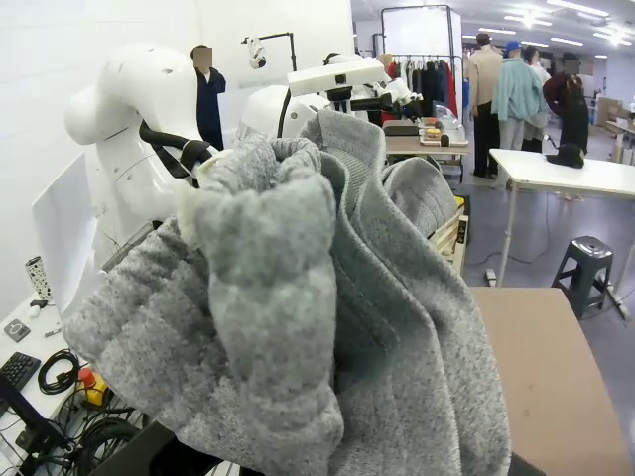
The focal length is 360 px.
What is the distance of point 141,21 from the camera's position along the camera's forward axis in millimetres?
2677

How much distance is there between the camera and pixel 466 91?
3.839m

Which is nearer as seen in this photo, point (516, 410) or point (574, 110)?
point (516, 410)

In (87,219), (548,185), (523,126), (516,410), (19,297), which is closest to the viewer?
(516,410)

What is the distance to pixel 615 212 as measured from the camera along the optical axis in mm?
2990

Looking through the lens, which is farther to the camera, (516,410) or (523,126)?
(523,126)

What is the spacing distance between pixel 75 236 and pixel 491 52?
411.2 centimetres

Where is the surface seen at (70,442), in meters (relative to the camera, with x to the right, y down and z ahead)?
(-0.563, 0.443, 0.592)

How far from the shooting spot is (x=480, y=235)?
9.394 feet

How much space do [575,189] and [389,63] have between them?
9.284 ft

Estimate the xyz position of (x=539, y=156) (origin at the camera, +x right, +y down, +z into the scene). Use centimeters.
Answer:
(133.5, -55.7, 183.1)

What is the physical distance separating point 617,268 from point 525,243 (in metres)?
0.863

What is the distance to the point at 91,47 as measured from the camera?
2226 mm

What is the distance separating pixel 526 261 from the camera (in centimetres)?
244.9

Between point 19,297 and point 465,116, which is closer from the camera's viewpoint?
point 19,297

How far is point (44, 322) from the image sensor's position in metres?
0.911

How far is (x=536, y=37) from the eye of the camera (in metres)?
4.498

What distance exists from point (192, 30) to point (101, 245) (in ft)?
8.534

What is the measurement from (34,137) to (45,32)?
84.1 cm

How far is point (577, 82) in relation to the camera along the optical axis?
270.2 cm

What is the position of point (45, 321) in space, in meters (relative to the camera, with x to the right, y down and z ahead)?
(-0.890, 0.239, 0.916)

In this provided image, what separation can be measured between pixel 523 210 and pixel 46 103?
4343 millimetres

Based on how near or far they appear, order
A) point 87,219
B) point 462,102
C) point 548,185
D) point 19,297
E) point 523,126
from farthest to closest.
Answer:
point 462,102 > point 523,126 > point 19,297 > point 548,185 > point 87,219
